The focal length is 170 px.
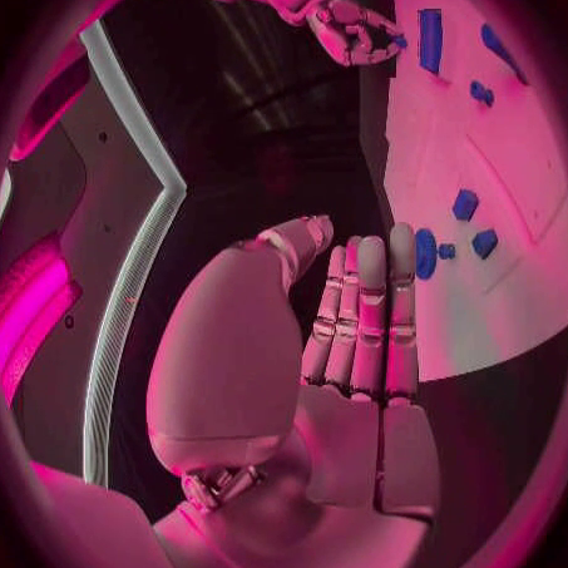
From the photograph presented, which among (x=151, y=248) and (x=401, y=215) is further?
(x=151, y=248)

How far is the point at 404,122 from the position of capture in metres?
0.178

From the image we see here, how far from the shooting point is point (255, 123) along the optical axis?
0.949 metres

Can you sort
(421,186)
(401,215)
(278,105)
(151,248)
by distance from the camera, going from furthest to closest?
(151,248) → (278,105) → (401,215) → (421,186)

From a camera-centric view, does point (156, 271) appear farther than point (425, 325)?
Yes

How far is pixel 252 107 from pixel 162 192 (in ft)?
3.562

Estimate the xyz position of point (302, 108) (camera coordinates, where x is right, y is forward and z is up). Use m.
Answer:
(0.108, 0.816, 0.847)

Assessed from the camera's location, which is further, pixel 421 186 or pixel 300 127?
pixel 300 127

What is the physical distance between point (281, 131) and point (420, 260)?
3.744 feet

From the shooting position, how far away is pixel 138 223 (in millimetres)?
1172

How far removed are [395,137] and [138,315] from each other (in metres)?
1.963

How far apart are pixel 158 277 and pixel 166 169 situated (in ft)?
2.597

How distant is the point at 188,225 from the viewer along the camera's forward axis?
140.2cm

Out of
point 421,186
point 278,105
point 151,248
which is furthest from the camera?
point 151,248

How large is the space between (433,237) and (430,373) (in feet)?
0.510

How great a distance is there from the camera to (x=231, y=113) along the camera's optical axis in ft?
2.920

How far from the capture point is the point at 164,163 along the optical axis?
1146mm

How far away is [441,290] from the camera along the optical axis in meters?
0.159

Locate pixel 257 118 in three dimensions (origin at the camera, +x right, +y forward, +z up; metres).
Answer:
(-0.178, 0.917, 0.873)

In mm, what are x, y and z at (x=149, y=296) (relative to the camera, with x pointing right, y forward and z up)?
(-1244, 1294, -90)

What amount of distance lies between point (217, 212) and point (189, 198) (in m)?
0.519

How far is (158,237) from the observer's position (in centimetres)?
137.0

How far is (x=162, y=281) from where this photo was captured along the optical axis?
1.297m
